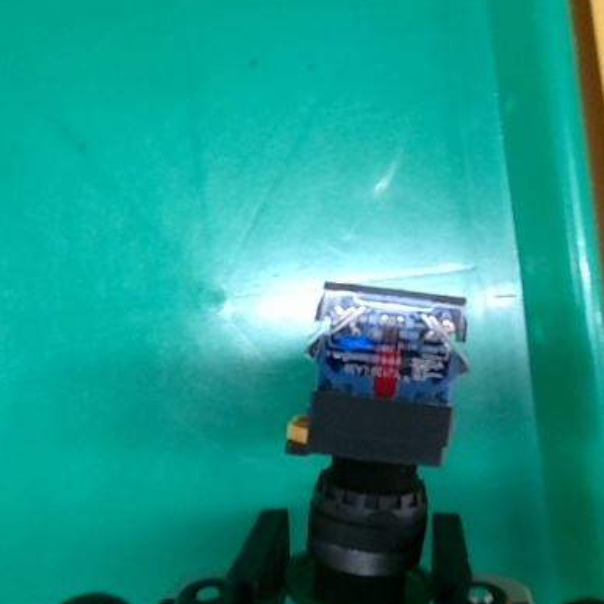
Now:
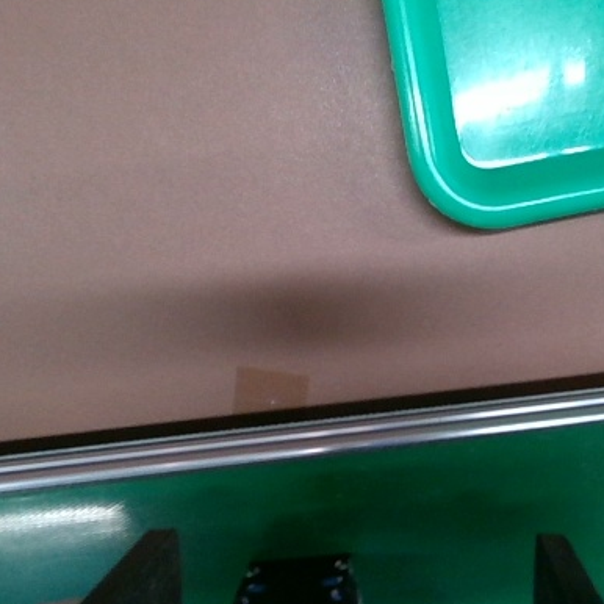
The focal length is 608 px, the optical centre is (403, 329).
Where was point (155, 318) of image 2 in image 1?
out of view
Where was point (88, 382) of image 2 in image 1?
out of view
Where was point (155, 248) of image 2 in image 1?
out of view
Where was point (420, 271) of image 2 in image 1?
out of view
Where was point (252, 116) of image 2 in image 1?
out of view
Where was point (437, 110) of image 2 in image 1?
out of view
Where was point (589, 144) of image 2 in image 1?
out of view
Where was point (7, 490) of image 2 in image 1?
out of view
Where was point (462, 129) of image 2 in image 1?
out of view
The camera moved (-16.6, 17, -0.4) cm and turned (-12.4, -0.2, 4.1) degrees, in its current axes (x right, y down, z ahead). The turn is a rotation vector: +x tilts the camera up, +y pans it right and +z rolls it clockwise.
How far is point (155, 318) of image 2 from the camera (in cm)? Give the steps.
Same point in image 1: out of view, so can't triangulate
Estimated depth ≈ 24.1 cm
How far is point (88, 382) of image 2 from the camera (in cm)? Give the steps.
Same point in image 1: out of view, so can't triangulate
Estimated depth ≈ 24.5 cm
